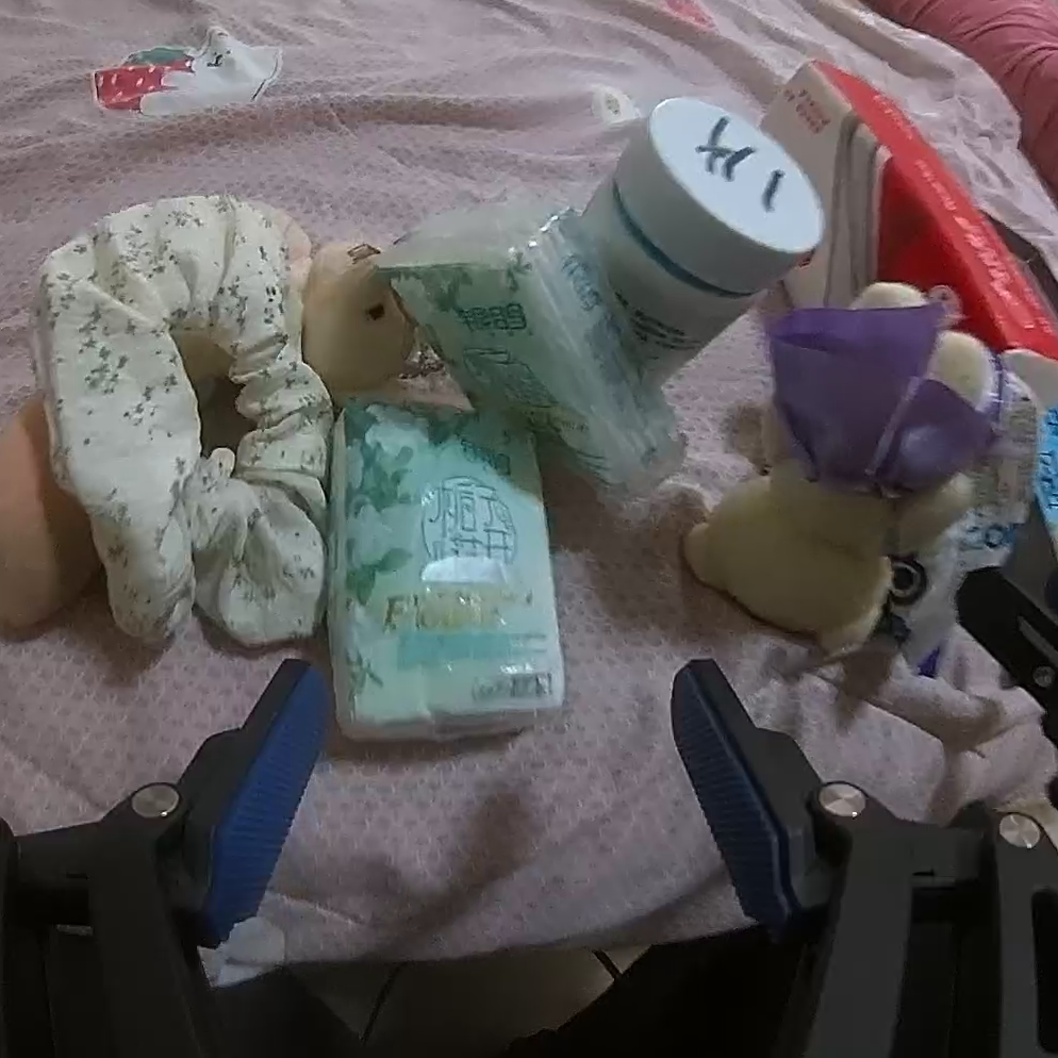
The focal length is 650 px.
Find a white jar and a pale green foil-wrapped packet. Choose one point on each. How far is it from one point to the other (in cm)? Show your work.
White jar: at (704, 211), depth ≈ 11.8 cm
Pale green foil-wrapped packet: at (444, 628), depth ≈ 13.4 cm
Gap across the image ≈ 10.0 cm
Depth gap = 13.4 - 11.8 = 1.6 cm
Total distance = sqrt(gap across the image^2 + depth gap^2) = sqrt(10.0^2 + 1.6^2) = 10.1 cm
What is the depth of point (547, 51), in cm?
30.5
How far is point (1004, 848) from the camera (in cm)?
5.5
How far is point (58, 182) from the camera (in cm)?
17.6
